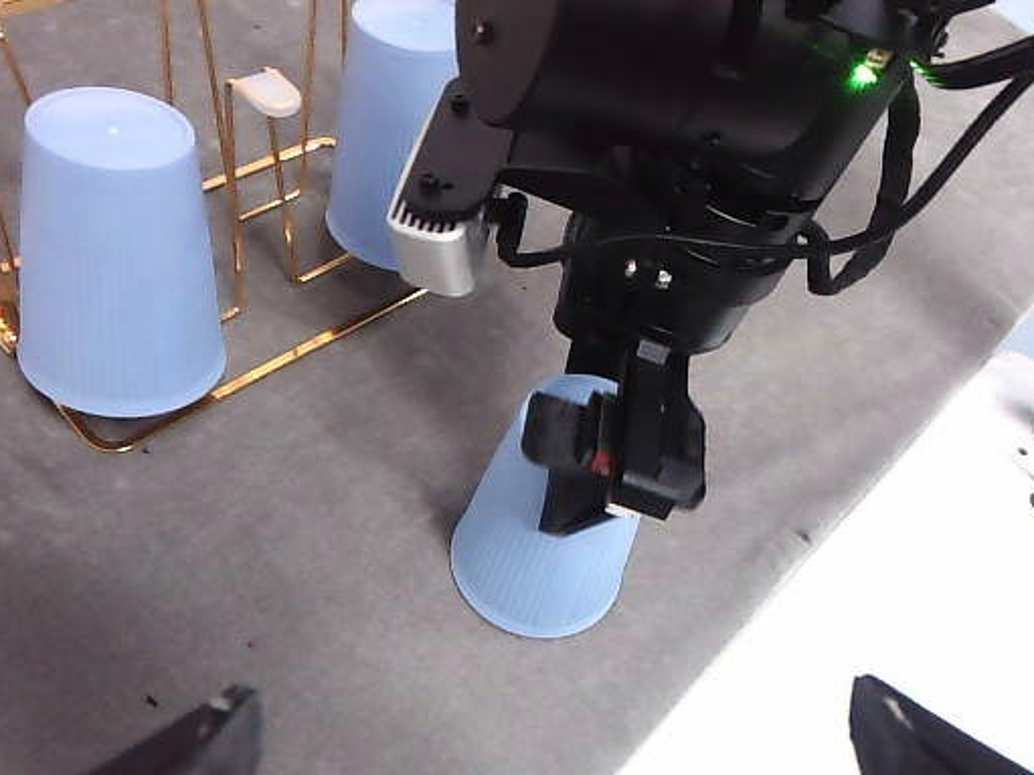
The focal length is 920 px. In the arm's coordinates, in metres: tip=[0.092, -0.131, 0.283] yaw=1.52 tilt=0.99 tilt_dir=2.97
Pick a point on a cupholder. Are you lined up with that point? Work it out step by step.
Cupholder: pixel (302, 351)
Going straight down, the gripper lands: below the picture
Error right in the picture ≈ -0.091 m
Error up in the picture ≈ 0.292 m
Picture right, in the arm's axes = (cos(yaw), sin(yaw)) = (cos(1.52), sin(1.52)) = (0.051, 0.999)
Picture up, in the arm's axes = (-sin(yaw), cos(yaw)) = (-0.999, 0.051)
Move = error right × picture right + error up × picture up = -0.091 × (0.051, 0.999) + 0.292 × (-0.999, 0.051) = (-0.296, -0.076) m
Target = tip + move = (0.092, -0.131) + (-0.296, -0.076) = (-0.204, -0.207) m
Length of the move = √((-0.296)² + (-0.076)²) = 0.306 m
Lined up (within 0.02 m)? 0.306 ≥ 0.02, so no
